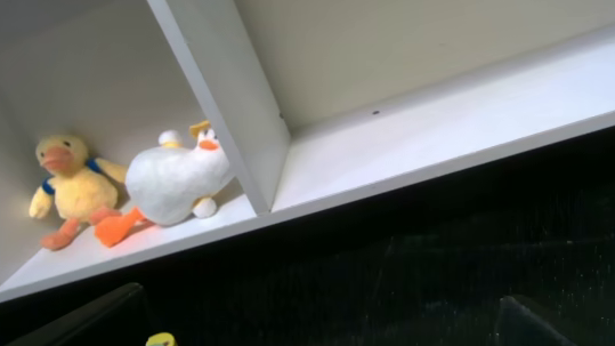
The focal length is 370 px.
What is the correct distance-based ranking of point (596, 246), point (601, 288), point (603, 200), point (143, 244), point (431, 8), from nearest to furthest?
point (601, 288), point (596, 246), point (603, 200), point (143, 244), point (431, 8)

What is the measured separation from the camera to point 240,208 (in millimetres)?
345

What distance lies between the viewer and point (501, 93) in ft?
1.184

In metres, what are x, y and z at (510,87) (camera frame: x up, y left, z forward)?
(0.086, -0.205, 0.367)

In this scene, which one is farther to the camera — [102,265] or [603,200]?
[102,265]

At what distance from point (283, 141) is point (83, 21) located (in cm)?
24.6

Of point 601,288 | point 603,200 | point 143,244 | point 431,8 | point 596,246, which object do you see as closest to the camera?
point 601,288

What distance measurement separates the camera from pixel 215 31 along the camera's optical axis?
1.074ft

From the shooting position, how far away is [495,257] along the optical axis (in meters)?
0.299

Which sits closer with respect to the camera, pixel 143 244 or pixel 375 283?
pixel 375 283

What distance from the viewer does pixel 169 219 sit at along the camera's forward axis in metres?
0.363

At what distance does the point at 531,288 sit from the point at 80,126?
1.647ft

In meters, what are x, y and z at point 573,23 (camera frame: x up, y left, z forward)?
(0.176, -0.314, 0.424)

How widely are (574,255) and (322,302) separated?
0.679ft

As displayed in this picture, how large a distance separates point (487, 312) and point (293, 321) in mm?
160

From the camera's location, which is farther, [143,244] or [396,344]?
[143,244]

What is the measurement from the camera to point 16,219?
0.431 metres

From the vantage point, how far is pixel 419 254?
33.6 centimetres

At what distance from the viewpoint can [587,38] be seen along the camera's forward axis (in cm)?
41.0

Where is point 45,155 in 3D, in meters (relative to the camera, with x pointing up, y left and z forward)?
(0.019, 0.293, 0.432)

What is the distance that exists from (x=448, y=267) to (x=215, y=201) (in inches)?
8.83

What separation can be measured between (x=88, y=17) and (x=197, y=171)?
221 millimetres

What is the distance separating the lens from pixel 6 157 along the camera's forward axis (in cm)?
43.9
